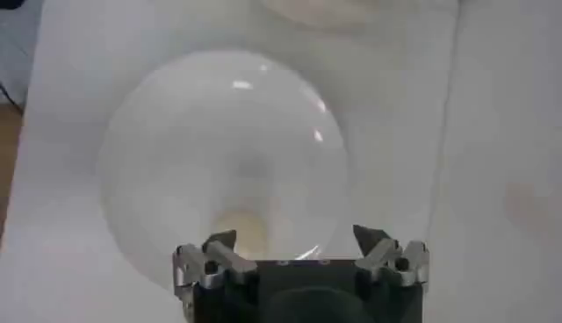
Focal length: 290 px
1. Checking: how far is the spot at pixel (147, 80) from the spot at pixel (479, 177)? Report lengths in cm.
About 50.9 cm apart.
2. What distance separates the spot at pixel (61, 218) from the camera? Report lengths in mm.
The spot at pixel (61, 218) sits about 326 mm away.
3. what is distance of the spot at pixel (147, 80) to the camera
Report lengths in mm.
Looks like 334 mm.
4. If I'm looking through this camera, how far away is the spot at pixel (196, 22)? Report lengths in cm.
Depth: 36.9 cm.
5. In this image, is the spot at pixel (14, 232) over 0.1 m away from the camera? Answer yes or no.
yes
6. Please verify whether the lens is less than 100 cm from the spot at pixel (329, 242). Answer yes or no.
yes
